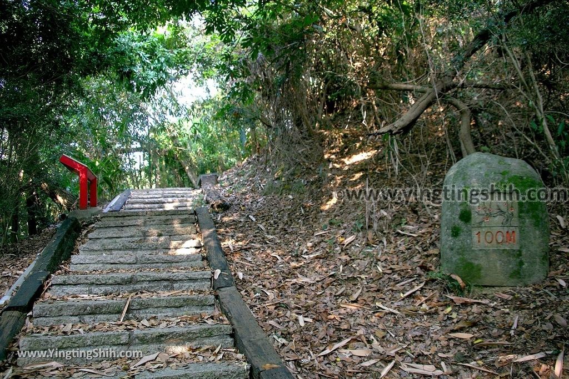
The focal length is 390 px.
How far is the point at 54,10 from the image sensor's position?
20.7 ft

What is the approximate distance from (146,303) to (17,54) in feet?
16.7

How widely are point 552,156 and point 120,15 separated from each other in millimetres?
7140

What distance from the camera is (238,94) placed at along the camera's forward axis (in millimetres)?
7785

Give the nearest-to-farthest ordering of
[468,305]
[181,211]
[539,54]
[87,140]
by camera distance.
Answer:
1. [468,305]
2. [539,54]
3. [181,211]
4. [87,140]

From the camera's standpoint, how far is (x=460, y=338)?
143 inches

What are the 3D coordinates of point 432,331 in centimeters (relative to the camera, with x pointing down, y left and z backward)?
(137, -143, -380)

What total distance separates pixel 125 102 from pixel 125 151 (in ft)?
7.27

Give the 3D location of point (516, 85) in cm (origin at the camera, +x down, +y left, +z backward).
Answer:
(-134, -299, -508)

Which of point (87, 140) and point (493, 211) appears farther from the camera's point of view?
point (87, 140)

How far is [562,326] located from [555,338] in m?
0.15

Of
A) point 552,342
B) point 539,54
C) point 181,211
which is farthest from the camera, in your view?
point 181,211

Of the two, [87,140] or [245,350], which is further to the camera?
[87,140]

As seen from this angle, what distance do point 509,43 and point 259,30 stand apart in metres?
3.69

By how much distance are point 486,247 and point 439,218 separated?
1.26 meters

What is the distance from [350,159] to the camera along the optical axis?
7.33 m

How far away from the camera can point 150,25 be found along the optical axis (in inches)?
291

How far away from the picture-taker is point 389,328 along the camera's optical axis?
396 cm

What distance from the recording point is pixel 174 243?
606cm

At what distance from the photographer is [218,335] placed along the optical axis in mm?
4008

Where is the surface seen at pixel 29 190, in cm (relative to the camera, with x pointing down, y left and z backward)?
(1, 498, -770)

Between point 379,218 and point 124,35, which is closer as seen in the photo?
point 379,218

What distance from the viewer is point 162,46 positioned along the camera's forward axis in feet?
33.0
